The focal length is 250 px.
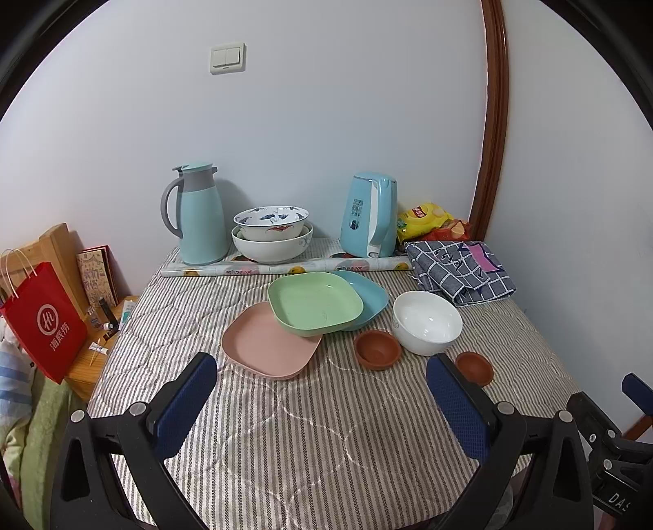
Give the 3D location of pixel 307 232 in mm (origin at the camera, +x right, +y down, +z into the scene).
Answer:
(-35, -125, 603)

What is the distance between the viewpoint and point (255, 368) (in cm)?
34.6

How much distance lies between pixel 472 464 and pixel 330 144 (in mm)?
731

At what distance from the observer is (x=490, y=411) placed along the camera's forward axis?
0.06 m

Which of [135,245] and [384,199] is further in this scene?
[135,245]

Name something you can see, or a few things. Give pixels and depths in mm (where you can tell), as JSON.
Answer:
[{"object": "red bag", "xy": [45, 322]}, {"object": "green plate", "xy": [314, 303], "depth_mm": 424}, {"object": "teal thermos jug", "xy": [198, 214], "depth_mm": 504}, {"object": "rolled sheet", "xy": [281, 268], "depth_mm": 544}, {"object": "pink plate", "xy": [267, 344], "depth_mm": 382}, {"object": "blue plate", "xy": [367, 295]}]

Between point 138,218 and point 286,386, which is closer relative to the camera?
point 286,386

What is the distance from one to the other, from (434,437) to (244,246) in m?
0.50

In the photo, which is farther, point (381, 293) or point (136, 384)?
point (381, 293)

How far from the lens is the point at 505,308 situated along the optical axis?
48.5 centimetres

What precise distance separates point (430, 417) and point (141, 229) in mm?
855

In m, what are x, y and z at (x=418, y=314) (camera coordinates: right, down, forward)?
(0.170, 0.054, 0.423)

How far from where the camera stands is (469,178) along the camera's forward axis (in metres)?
0.68

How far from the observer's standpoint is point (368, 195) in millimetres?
543

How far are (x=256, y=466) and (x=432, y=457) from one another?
215 millimetres

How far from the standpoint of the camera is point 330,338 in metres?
0.41

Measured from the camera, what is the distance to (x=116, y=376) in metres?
0.29

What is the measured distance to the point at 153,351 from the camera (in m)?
0.35
